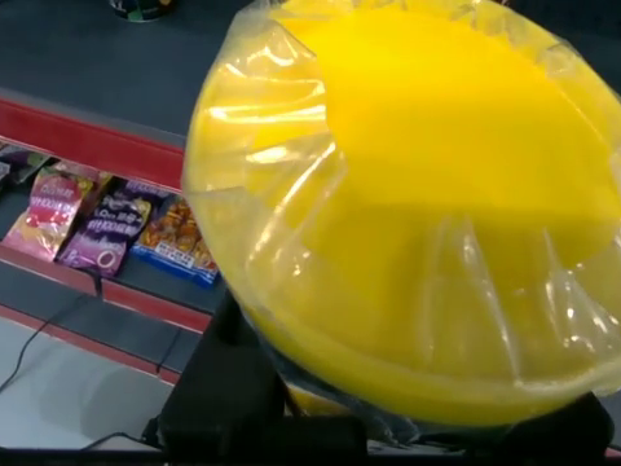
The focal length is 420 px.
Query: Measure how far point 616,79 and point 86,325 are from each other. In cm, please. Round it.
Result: About 119 cm.
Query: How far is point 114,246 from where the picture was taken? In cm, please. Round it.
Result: About 76 cm.
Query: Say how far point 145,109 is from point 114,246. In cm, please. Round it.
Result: About 47 cm.
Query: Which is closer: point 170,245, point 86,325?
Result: Point 170,245.
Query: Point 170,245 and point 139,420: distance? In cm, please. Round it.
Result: About 59 cm.
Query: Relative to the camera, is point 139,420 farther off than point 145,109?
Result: Yes.
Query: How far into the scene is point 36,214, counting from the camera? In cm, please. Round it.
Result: About 80 cm.
